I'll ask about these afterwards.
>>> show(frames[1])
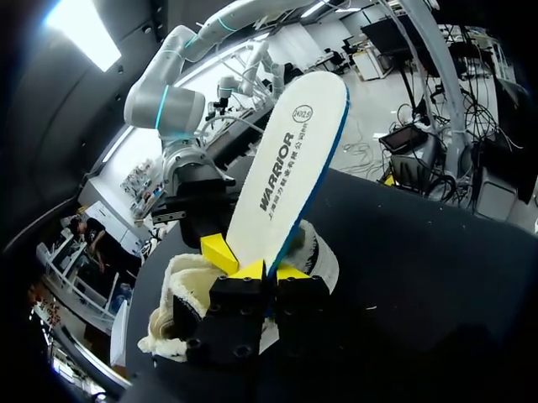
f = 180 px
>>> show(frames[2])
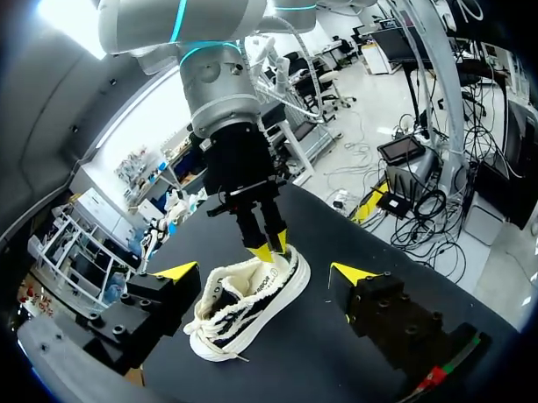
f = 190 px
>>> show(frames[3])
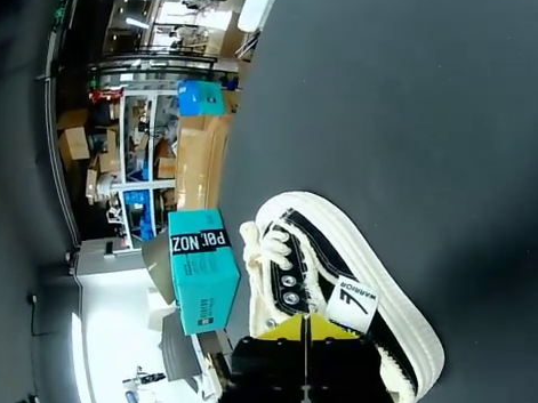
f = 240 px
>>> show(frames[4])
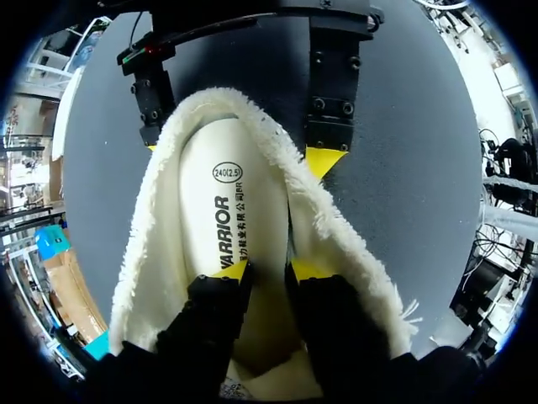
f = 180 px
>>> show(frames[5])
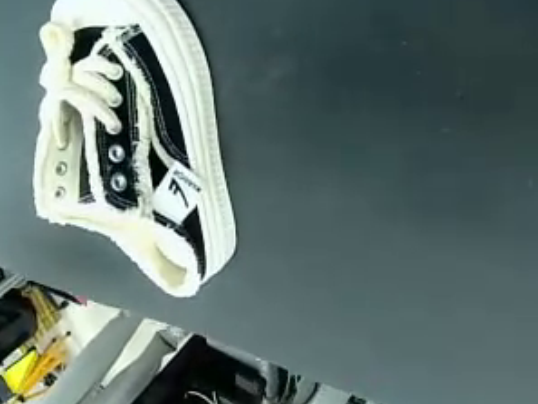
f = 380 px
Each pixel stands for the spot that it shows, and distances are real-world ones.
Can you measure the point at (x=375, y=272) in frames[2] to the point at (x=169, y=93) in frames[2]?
Looks like 487.8 cm.
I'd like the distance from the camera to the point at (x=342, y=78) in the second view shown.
Roughly 336.0 cm.
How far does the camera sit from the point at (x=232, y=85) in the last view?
25.5 cm from the camera.
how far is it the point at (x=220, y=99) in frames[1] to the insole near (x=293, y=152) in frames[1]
approx 140.8 cm
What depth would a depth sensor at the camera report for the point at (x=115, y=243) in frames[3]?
336.5 cm from the camera.
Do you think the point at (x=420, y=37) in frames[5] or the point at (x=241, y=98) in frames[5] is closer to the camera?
Going with the point at (x=420, y=37) in frames[5].
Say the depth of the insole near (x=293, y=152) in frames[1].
About 9.6 cm.
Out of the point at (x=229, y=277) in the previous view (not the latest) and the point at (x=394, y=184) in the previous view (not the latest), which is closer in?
The point at (x=229, y=277) in the previous view (not the latest), I think.
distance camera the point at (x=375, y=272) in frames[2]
Maybe 21.6 cm.
